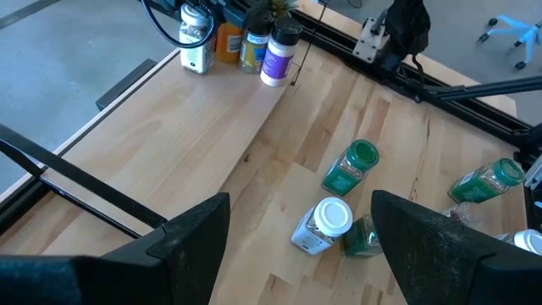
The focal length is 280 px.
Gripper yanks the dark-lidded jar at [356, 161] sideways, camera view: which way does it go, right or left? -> Left.
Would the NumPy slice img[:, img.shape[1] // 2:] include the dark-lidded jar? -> Yes.
